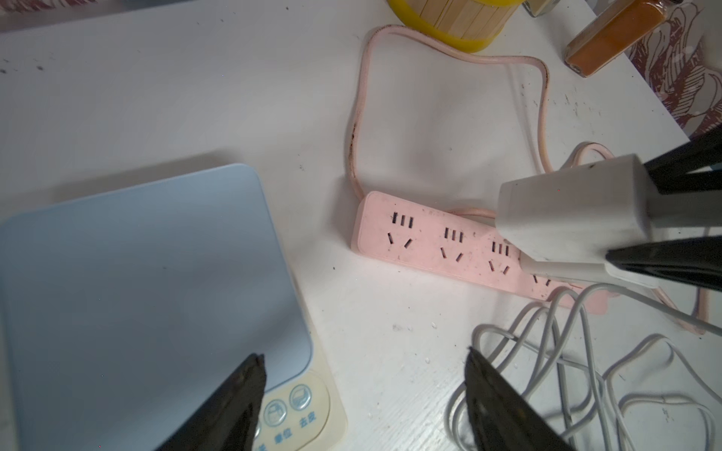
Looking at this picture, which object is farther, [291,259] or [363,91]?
[363,91]

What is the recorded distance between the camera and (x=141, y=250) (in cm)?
13.5

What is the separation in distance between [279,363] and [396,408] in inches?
3.71

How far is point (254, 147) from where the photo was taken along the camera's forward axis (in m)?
0.200

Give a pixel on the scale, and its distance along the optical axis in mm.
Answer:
(136, 273), 132 mm

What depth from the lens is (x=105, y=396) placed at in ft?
0.386

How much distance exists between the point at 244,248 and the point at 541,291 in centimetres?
22.2

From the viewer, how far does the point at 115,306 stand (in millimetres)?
126

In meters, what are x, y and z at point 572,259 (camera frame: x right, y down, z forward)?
(0.123, 0.021, 0.146)

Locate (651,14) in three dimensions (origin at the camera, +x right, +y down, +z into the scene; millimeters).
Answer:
(320, -211, 277)

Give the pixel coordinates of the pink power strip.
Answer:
(425, 250)

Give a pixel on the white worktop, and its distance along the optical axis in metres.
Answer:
(156, 98), 0.190 metres

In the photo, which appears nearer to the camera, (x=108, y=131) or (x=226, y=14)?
(x=108, y=131)

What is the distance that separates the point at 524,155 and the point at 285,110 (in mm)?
253

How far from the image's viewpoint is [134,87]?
0.188m

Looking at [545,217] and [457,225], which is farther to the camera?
[457,225]

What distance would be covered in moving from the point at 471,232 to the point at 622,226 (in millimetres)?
94

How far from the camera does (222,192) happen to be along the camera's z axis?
0.153m

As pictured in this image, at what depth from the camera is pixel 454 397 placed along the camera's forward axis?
0.191 meters

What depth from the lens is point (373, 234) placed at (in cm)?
17.6
